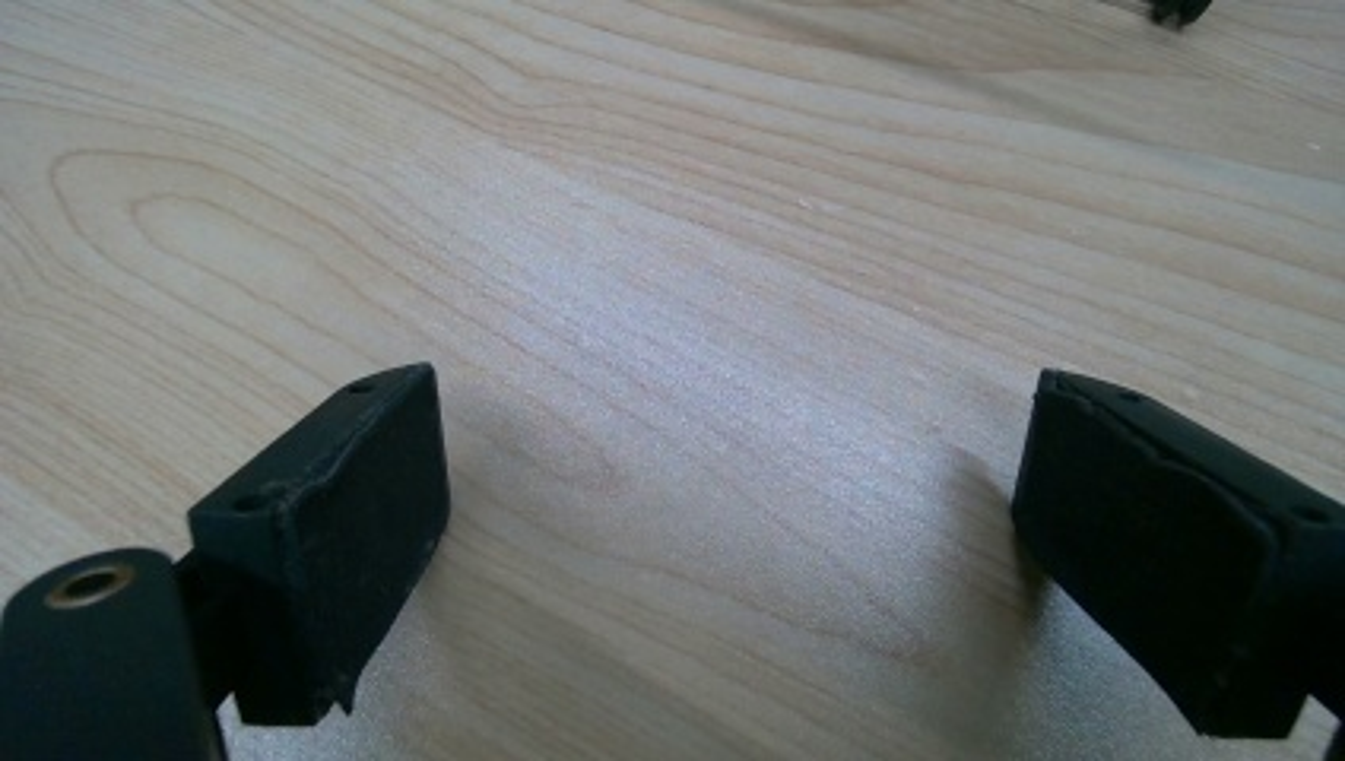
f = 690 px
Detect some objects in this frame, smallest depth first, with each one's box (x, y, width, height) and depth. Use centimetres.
- black plastic part: [0, 549, 222, 212], 5.6 cm
- black plastic part: [1012, 371, 333, 368], 6.6 cm
- black plastic part: [184, 365, 266, 361], 6.7 cm

